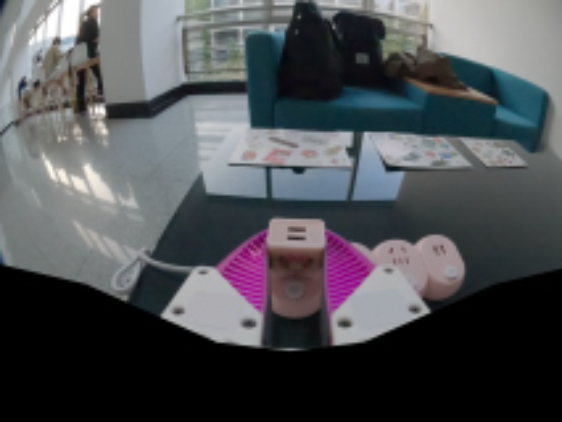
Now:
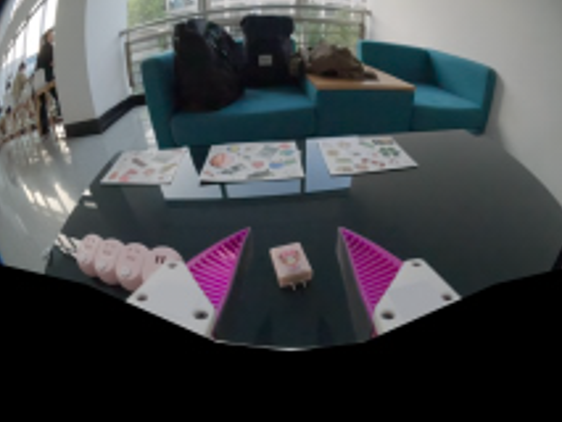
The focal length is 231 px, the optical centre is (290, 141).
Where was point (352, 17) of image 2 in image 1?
[414, 28]
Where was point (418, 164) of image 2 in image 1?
[528, 165]
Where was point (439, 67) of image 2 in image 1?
[502, 85]
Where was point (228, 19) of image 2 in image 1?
hidden
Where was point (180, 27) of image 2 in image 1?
[303, 6]
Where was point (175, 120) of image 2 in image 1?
[280, 106]
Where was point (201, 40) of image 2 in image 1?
[322, 25]
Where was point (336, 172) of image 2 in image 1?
[489, 165]
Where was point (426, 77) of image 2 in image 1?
[489, 94]
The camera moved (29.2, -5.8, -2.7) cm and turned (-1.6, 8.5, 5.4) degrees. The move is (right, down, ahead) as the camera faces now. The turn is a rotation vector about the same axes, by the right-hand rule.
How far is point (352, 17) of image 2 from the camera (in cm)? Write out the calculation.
Match in image 1: (414, 28)
Lens distortion: too large to triangulate
Estimated depth ≈ 253.1 cm
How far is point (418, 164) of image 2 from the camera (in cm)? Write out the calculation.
Match in image 1: (528, 165)
Lens distortion: too large to triangulate
Estimated depth ≈ 46.5 cm
